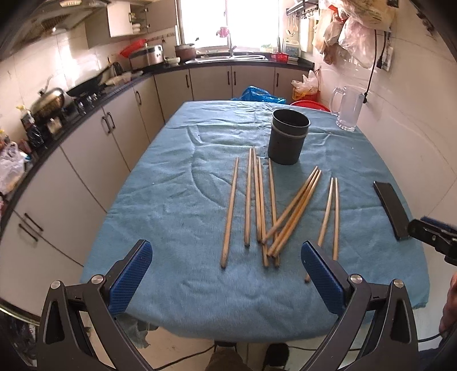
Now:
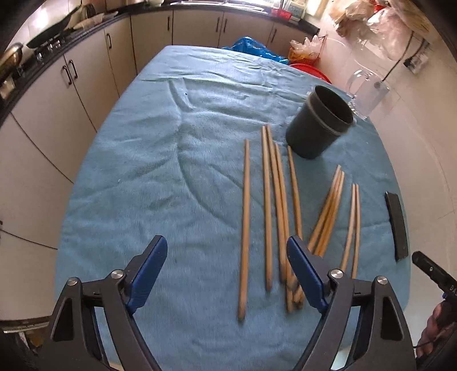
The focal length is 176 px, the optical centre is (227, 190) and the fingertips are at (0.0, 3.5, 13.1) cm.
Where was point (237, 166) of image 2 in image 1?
[229, 173]
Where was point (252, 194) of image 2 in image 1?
[238, 187]
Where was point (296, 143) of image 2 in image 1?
[272, 155]
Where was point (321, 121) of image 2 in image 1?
[282, 132]
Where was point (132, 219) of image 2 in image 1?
[159, 203]
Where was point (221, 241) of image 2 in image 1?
[214, 214]
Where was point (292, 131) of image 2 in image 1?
[269, 147]
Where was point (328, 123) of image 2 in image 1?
[289, 132]
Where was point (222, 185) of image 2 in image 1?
[218, 183]
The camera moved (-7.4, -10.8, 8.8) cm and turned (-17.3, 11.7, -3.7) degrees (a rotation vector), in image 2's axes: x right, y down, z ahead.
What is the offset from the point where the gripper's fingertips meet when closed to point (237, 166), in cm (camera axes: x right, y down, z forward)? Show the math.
In image 1: (229, 173)
Lens distortion: small
Corrected for the turn = (229, 173) rotated by (17.3, -11.7, 3.7) degrees = (194, 114)
Disparity in y = 114 − 166 = -52 px
Pixels from centre = 114 − 190 = -76 px
Depth = (focal length × move down − pixels from centre × move ahead) ÷ disparity = (176 × (-10.8) − (-76) × 8.8) ÷ (-52) = (-1900.8 − (-668.8)) ÷ (-52) = -1232 ÷ (-52) = 23.7 cm
Right of the camera = (x − centre x) × depth ÷ focal length = (237 − 227) × 23.7 ÷ 176 = 1.3 cm
Down from the camera = (y − centre y) × depth ÷ focal length = (166 − 190) × 23.7 ÷ 176 = -3.2 cm
Offset = (right, down, depth) − fingertips = (1.3, -3.2, 23.7) − (0.0, 3.5, 13.1) = (1.3, -6.7, 10.6) cm
Would closing now pinch that exact spot? no
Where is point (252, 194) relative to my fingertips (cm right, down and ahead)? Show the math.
In image 1: (238, 187)
Lens distortion: small
Corrected for the turn = (238, 187) rotated by (17.3, -11.7, 3.7) degrees = (203, 131)
Disparity in y = 131 − 194 = -63 px
Pixels from centre = 131 − 190 = -59 px
Depth = (focal length × move down − pixels from centre × move ahead) ÷ disparity = (176 × (-10.8) − (-59) × 8.8) ÷ (-63) = (-1900.8 − (-519.2)) ÷ (-63) = -1381.6 ÷ (-63) = 21.9 cm
Right of the camera = (x − centre x) × depth ÷ focal length = (252 − 227) × 21.9 ÷ 176 = 3.1 cm
Down from the camera = (y − centre y) × depth ÷ focal length = (194 − 190) × 21.9 ÷ 176 = 0.5 cm
Offset = (right, down, depth) − fingertips = (3.1, 0.5, 21.9) − (0.0, 3.5, 13.1) = (3.1, -3.0, 8.8) cm
Would closing now pinch that exact spot? no
